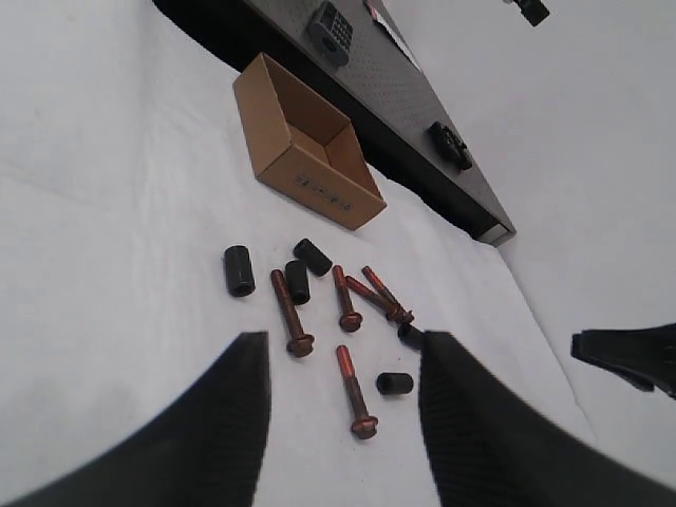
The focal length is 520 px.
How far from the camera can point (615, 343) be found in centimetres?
40.2

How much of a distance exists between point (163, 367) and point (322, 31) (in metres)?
0.537

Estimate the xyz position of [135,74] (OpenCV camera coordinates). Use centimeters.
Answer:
(-15.9, -12.3, 41.2)

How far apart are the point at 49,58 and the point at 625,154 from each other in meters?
0.904

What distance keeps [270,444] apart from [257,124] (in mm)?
304

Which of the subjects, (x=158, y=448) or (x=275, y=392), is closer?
(x=158, y=448)

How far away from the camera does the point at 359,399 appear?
37.2 centimetres

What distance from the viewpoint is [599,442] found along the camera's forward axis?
792mm

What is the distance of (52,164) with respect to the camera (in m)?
0.299

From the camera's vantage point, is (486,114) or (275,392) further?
(486,114)

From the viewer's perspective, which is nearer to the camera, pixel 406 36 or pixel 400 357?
pixel 400 357

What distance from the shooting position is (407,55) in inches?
51.81

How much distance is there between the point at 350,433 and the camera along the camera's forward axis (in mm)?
359

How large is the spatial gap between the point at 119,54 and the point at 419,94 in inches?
31.48

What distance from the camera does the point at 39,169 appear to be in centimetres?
29.0

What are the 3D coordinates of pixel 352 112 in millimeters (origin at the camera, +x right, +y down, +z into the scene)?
(18, -164, 721)

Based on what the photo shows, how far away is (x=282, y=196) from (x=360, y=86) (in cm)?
32.8

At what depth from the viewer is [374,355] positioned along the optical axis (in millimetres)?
444

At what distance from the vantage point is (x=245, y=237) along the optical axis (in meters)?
0.404

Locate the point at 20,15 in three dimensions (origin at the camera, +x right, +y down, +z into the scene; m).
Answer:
(-0.211, -0.143, 0.348)

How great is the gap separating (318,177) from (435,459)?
39.7 cm

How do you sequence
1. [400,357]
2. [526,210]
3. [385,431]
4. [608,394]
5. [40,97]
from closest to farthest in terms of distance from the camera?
1. [40,97]
2. [385,431]
3. [400,357]
4. [608,394]
5. [526,210]

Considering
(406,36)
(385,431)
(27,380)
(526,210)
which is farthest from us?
(406,36)
